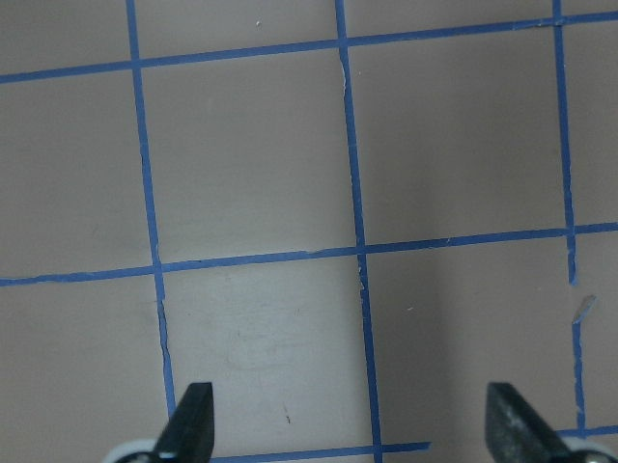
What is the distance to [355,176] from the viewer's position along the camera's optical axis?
51.6cm

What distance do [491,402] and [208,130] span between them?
1.473ft

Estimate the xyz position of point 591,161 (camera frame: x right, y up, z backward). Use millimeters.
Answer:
(318, 79, -509)

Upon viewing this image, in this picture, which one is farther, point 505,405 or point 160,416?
point 160,416

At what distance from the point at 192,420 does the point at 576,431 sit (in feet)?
1.839

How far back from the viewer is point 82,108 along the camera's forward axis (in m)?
0.519

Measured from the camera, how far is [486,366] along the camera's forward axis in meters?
0.523

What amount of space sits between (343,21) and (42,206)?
41.2 cm

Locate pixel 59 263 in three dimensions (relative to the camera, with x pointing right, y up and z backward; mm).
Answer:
(-300, -39, -528)

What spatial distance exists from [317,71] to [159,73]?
0.182 m

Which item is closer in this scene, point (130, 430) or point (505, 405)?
point (505, 405)

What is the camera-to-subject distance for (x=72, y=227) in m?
0.525

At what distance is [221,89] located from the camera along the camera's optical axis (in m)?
0.514

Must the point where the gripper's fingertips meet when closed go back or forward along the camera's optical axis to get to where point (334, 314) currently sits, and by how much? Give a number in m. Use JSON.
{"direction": "forward", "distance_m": 0.363}

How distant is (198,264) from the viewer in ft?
1.721

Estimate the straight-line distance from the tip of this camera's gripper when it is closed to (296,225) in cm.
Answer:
36.6

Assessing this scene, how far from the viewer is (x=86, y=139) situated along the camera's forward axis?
1.707 ft

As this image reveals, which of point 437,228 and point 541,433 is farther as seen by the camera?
point 437,228

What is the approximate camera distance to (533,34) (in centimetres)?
50.4

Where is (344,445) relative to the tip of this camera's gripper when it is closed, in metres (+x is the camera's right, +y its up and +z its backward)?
(0.025, -0.197, -0.370)

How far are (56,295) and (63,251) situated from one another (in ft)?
0.177

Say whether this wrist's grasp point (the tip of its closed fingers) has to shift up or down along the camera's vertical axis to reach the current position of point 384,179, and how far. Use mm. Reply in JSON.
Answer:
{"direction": "up", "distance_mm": 117}

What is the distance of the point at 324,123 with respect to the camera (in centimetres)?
51.4

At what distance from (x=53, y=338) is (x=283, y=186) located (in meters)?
0.329

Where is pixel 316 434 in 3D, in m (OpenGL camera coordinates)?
(0.004, -0.243, -0.531)
